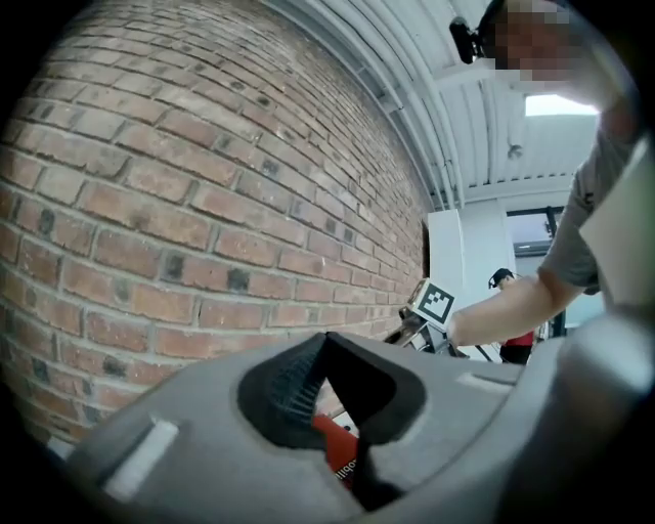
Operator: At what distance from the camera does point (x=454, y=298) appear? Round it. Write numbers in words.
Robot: twenty-one centimetres
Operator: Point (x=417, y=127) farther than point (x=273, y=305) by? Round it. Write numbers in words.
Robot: eighty-two centimetres
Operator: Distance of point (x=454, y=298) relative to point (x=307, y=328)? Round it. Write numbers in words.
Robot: thirty-one centimetres
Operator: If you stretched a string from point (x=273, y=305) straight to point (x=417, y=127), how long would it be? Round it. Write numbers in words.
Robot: one hundred ninety centimetres
